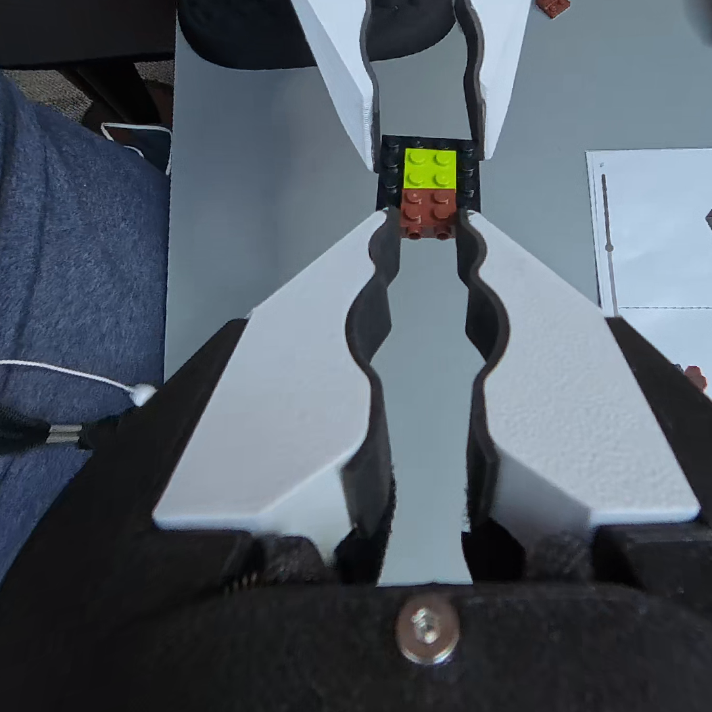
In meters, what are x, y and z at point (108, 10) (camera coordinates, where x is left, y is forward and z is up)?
(0.208, 0.441, 0.297)

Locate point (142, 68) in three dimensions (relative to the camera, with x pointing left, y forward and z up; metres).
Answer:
(0.472, 1.177, 0.657)

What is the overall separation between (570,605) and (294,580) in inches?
1.13

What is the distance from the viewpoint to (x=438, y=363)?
0.295 meters

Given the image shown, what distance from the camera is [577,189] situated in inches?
11.26

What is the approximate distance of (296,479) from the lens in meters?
0.074

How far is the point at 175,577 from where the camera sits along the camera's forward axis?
6.7cm

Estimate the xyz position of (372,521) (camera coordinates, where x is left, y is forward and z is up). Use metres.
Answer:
(-0.004, 0.084, -0.023)

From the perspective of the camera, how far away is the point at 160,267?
1.115 feet

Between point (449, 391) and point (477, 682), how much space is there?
245mm

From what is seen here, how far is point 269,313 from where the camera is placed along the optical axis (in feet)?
0.327

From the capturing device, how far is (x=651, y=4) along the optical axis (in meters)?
0.283

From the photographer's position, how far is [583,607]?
54 mm

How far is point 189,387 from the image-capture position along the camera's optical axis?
8.8 cm
